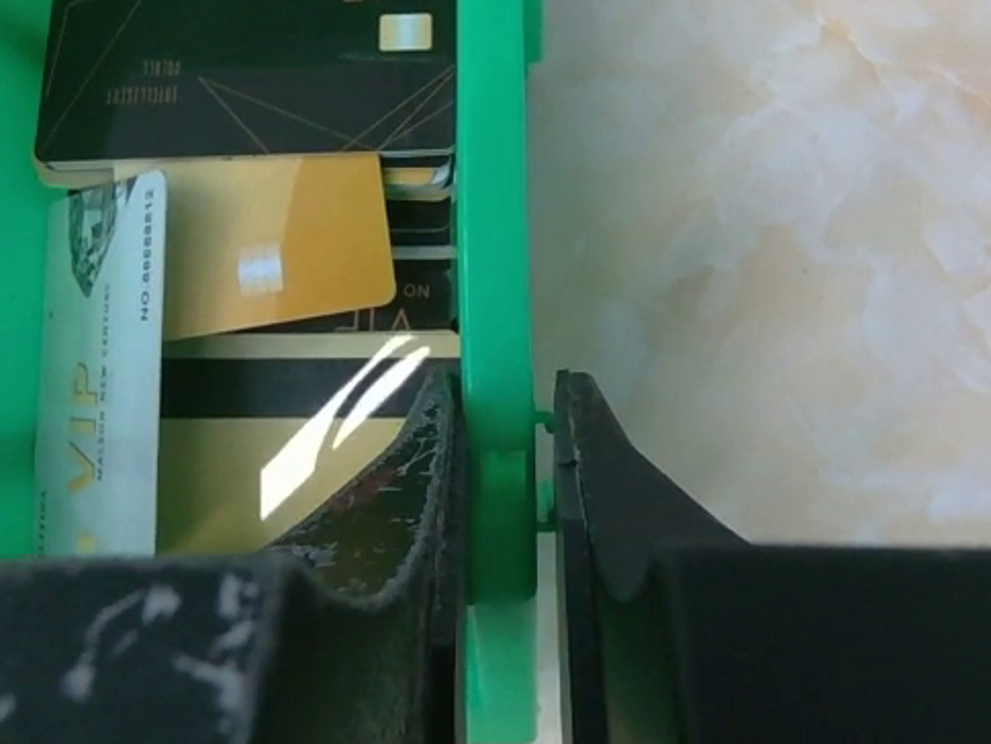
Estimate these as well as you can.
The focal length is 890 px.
<question>Which edge of the photo, right or left, is the black VIP card at (246, 39) nearer to?</question>
<answer>left</answer>
<question>Suppose the picture is rotated 180 degrees. Which side of the gripper would the gold card at (276, 248) then be on, left or right?</question>
<answer>right</answer>
<question>With x increasing rightward, is the step dx from the image centre to the black VIP card at (246, 39) positive?</question>
<answer>no</answer>
<question>Suppose two grippers wait at opposite side edges of the image. Which one, left or right, has the shorter reach to the gold card at (276, 248)?</question>
<answer>left</answer>
